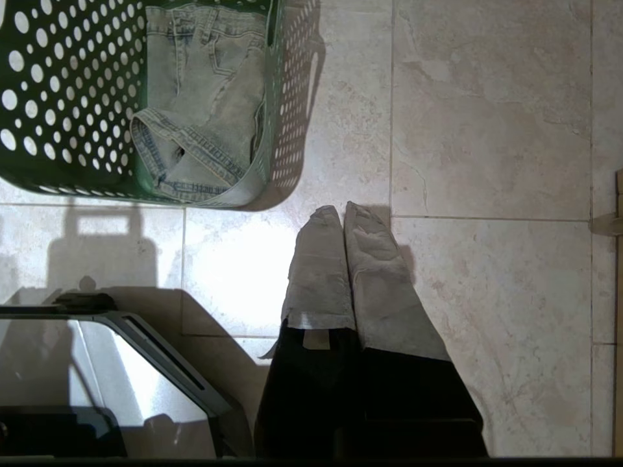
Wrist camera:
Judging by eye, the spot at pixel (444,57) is 657 millimetres from the camera.
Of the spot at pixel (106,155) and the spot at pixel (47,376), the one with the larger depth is the spot at pixel (106,155).
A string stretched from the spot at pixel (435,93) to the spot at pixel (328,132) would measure 177 millimetres.
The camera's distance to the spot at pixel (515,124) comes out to 655 millimetres.
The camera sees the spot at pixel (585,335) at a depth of 655 millimetres.
